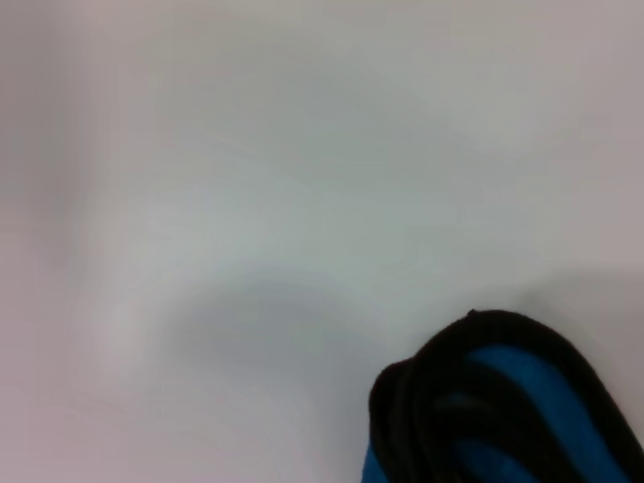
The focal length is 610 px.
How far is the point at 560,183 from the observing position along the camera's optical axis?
201mm

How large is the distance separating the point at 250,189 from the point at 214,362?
0.195 ft

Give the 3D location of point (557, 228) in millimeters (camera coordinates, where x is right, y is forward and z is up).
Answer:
(75, 201, 5)

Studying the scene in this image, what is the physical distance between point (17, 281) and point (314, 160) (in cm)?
10.8

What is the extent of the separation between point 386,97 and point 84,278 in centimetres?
11.8

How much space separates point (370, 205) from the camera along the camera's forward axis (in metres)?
0.20

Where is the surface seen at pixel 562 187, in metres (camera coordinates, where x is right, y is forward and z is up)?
(0.077, 0.201, 0.018)

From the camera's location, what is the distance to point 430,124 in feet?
0.66

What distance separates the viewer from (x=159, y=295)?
206 mm

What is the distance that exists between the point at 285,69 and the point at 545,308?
0.12 metres

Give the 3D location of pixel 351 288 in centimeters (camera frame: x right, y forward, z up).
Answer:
(0.8, 20.3, -1.5)

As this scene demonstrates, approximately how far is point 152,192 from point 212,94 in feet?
0.13

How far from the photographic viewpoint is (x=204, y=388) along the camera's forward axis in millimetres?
206

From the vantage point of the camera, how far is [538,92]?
201mm

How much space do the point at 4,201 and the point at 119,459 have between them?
9.5cm

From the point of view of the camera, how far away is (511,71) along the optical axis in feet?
0.66

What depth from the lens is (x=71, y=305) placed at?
206mm

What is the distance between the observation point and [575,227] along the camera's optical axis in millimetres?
201
